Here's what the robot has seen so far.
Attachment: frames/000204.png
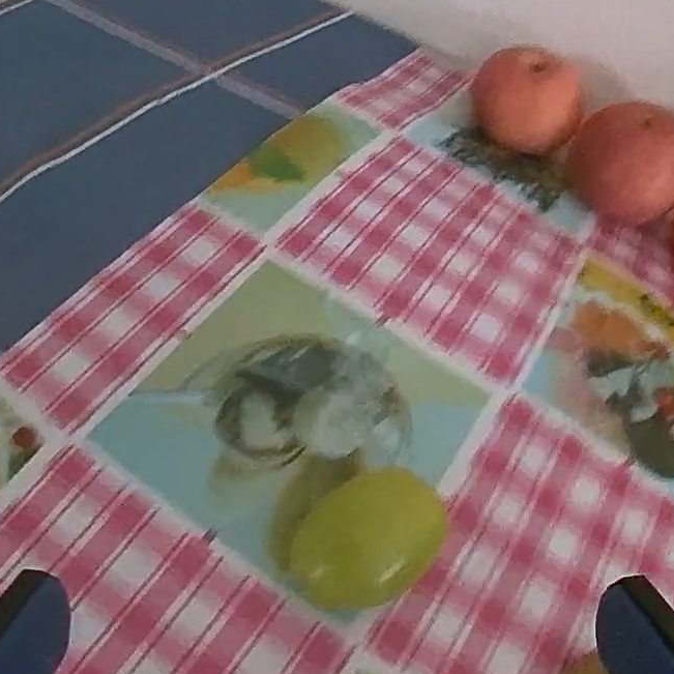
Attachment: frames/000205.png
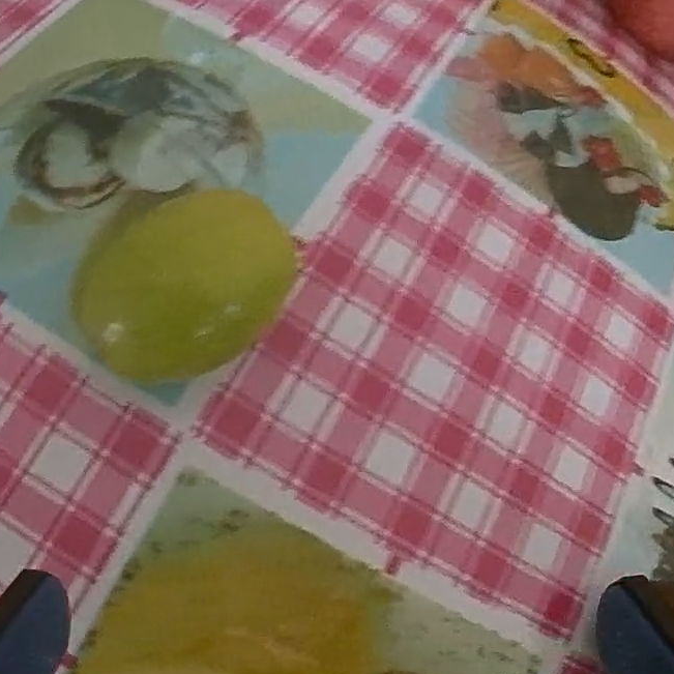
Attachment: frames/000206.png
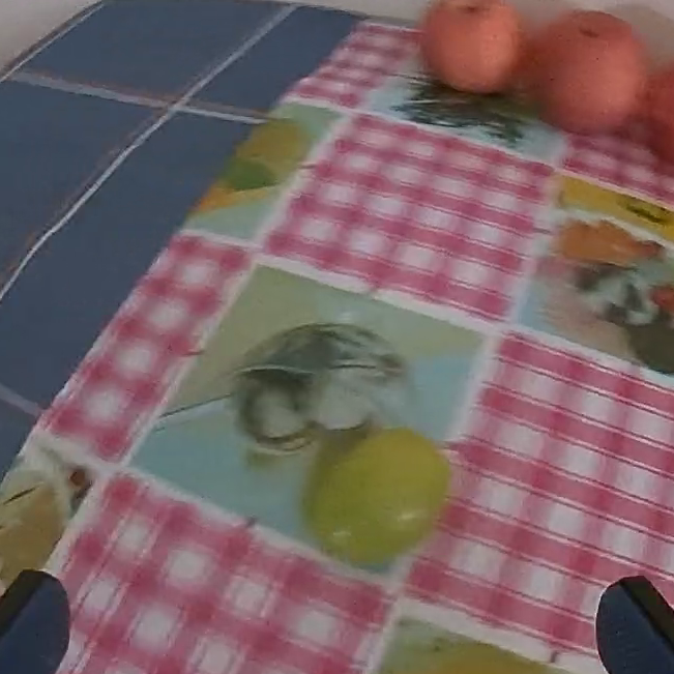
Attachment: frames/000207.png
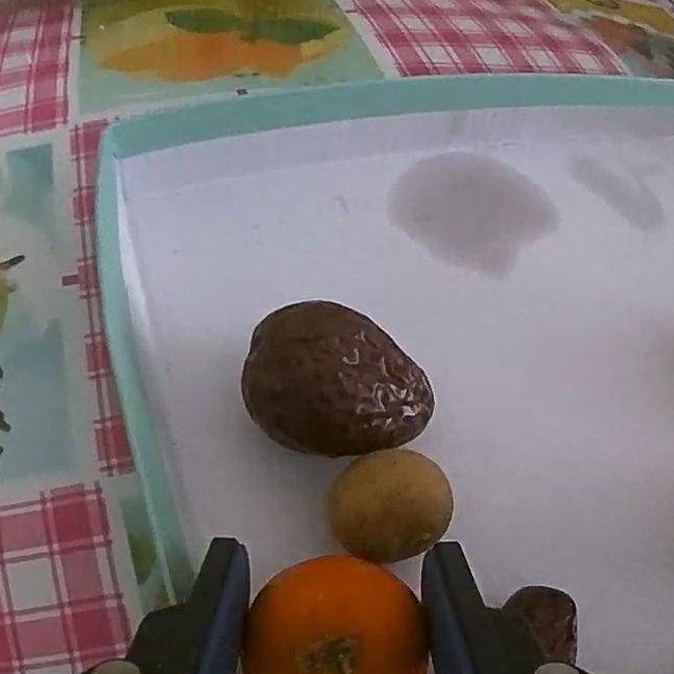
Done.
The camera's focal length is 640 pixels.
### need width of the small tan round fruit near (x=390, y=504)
0.026 m

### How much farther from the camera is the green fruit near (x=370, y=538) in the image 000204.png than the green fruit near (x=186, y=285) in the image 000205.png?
0.051 m

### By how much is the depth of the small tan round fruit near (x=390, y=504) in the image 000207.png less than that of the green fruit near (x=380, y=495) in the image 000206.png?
0.072 m

